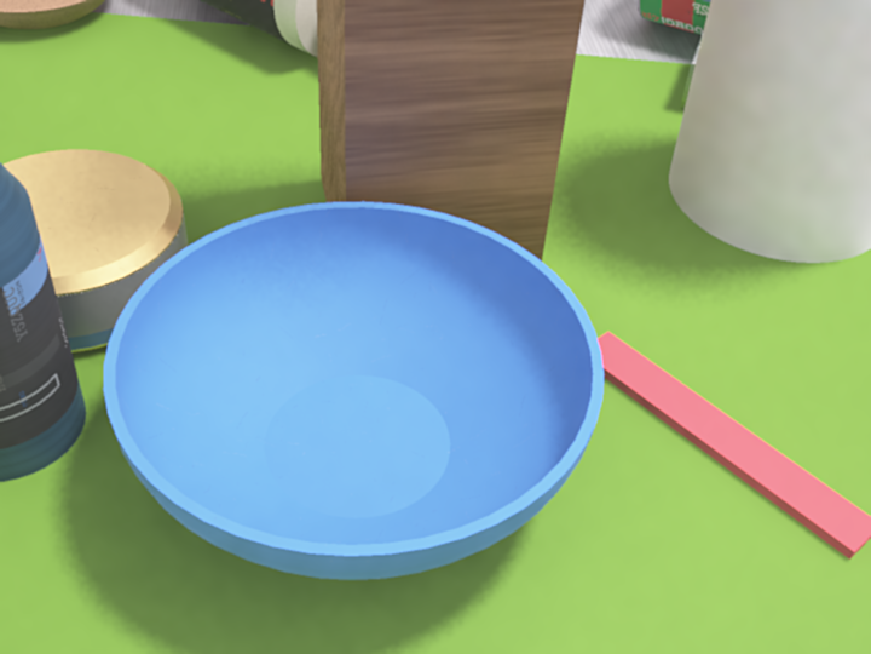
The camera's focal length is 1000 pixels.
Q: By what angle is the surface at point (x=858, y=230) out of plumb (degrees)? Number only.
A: 1
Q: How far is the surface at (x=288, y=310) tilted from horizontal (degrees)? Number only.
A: 40
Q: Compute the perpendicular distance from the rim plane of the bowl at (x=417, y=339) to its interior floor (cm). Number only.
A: 4.4
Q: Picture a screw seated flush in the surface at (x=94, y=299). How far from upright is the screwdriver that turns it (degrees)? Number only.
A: 90
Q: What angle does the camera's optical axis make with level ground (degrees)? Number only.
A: 43
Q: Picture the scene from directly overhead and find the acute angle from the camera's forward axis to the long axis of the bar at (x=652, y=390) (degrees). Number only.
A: 45
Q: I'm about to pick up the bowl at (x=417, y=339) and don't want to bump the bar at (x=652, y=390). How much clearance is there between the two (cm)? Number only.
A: 3.2
